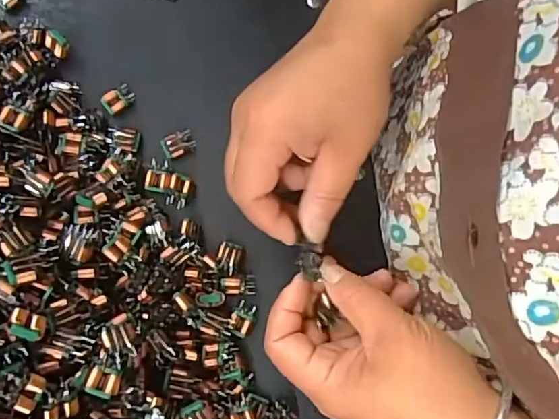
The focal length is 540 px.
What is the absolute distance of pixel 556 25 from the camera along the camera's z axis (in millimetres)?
206

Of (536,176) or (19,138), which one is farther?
(19,138)

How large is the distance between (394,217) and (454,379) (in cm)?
8.6

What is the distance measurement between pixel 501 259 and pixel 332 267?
0.094 meters

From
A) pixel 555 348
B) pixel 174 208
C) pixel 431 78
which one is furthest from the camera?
pixel 174 208

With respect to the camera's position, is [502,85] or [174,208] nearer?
[502,85]

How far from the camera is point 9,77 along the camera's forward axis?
0.296 m

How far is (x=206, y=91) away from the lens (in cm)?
34.4

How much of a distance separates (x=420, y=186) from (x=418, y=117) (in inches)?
1.63

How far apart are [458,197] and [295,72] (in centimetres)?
9.7

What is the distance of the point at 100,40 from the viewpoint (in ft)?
1.126

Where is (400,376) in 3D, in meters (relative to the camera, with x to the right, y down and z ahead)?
(0.054, 0.075, 0.249)

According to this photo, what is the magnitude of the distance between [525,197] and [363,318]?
0.315 feet

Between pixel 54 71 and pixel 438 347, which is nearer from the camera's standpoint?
pixel 438 347

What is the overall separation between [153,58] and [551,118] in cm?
23.8

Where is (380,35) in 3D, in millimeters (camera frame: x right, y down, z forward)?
(50, -88, 275)

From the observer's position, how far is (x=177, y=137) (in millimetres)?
332

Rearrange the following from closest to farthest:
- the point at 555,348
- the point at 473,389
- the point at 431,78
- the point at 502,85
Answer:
the point at 555,348 < the point at 502,85 < the point at 473,389 < the point at 431,78

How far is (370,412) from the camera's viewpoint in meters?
0.256

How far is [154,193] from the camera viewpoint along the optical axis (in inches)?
12.93

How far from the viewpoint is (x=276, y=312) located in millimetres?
287

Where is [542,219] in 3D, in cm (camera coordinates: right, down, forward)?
(9.4, 0.3, 20.3)

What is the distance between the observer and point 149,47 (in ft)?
1.139
